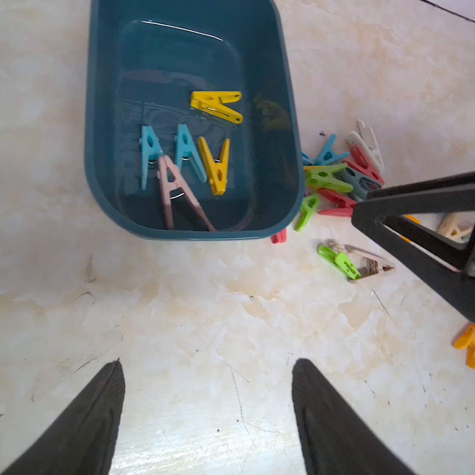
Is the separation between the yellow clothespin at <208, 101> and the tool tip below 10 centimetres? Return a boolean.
false
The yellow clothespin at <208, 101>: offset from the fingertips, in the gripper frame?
right: 5 millimetres; up: 75 millimetres; forward: 227 millimetres
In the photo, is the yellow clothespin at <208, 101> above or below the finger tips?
above
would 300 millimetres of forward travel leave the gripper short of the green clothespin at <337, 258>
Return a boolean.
false
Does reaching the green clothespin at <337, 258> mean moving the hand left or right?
right
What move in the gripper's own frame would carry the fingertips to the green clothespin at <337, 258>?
right: 129 millimetres; down: 50 millimetres; forward: 154 millimetres
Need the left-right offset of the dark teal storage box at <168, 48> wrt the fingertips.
left: 36 millimetres
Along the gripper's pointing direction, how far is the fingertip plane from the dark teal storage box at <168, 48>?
266 millimetres
